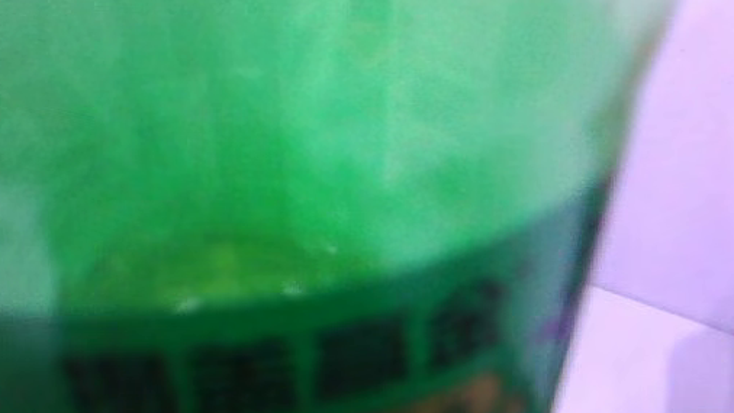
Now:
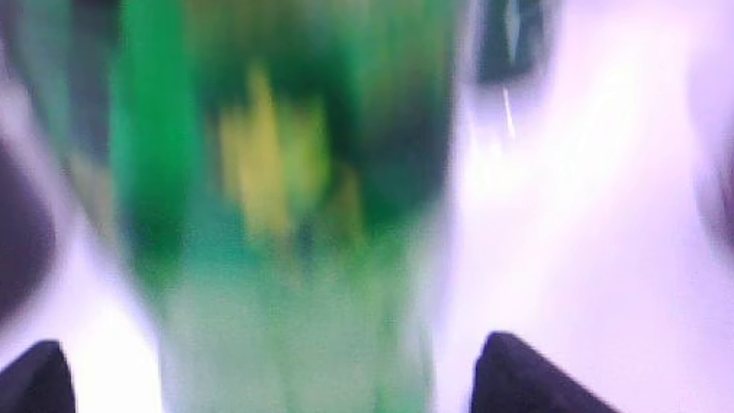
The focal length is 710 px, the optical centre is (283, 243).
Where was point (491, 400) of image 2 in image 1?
on the gripper
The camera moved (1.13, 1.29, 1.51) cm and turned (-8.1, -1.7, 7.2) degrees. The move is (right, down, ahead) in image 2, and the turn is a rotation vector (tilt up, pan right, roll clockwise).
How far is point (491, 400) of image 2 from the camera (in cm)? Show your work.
In image 1: it moves with the camera, so can't triangulate
Depth by eye ≈ 11.1 cm
